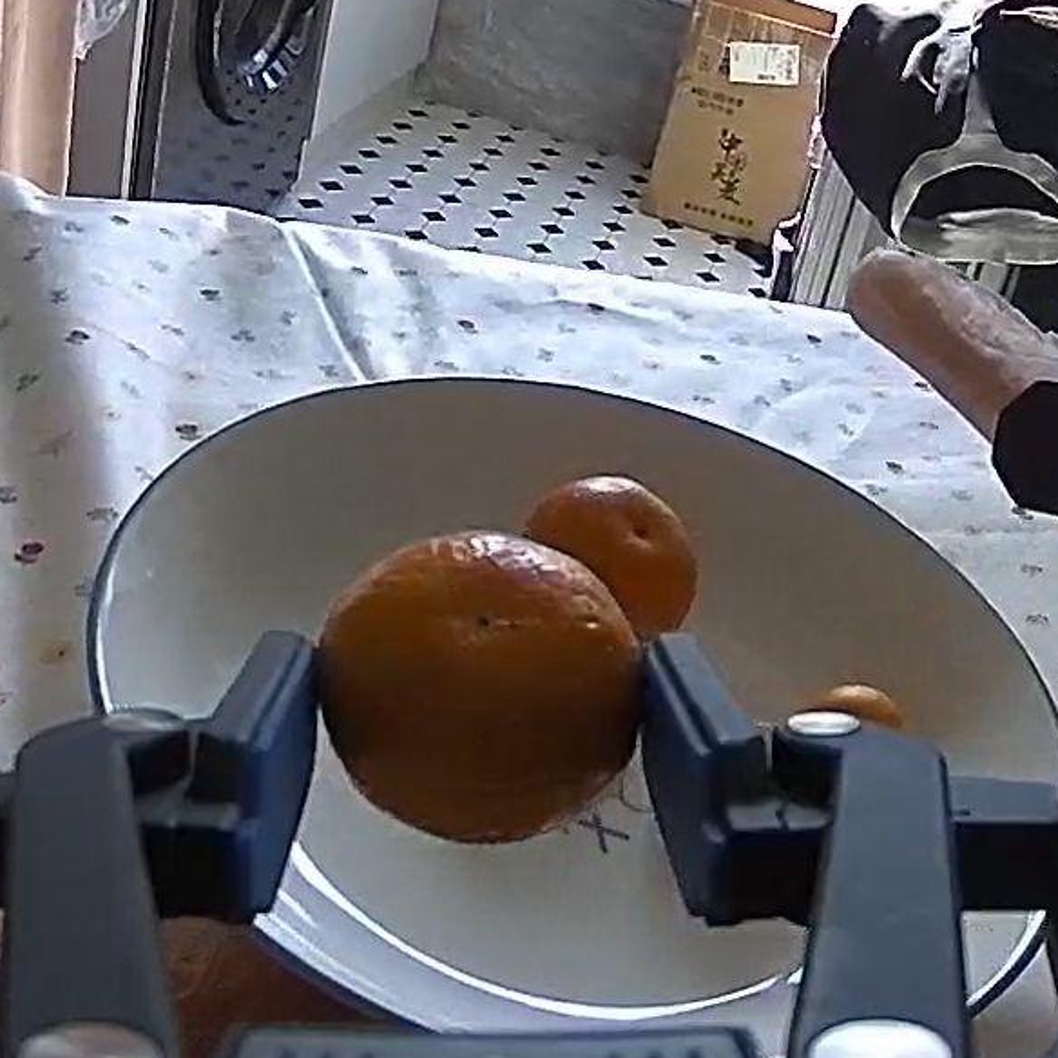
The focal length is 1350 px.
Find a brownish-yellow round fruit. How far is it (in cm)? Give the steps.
Location: (475, 669)
Edge pixels: (480, 533), (480, 841)
Apparent span = 841 - 533 = 308 px
True span ≈ 3.2 cm
Distance = focal length * true span / apparent span = 1350 * 3.2 / 308 = 14.0 cm
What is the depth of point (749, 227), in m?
2.50
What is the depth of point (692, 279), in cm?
234.4
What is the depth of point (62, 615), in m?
0.29
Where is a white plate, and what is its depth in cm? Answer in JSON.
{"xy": [263, 522], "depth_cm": 30.1}
